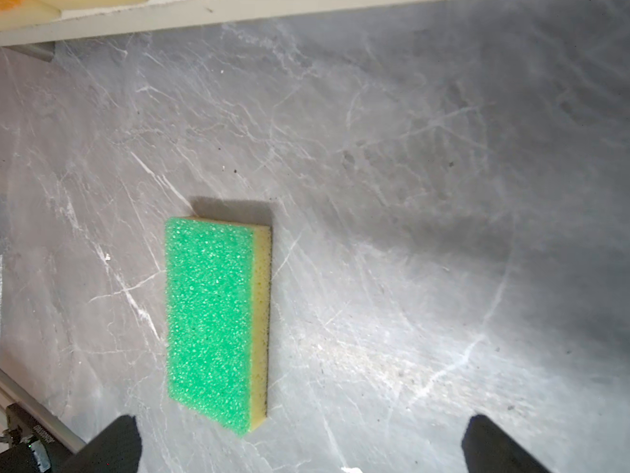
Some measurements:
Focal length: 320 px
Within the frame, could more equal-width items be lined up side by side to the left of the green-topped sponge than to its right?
no
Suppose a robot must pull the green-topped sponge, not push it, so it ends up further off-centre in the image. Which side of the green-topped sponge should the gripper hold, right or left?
left
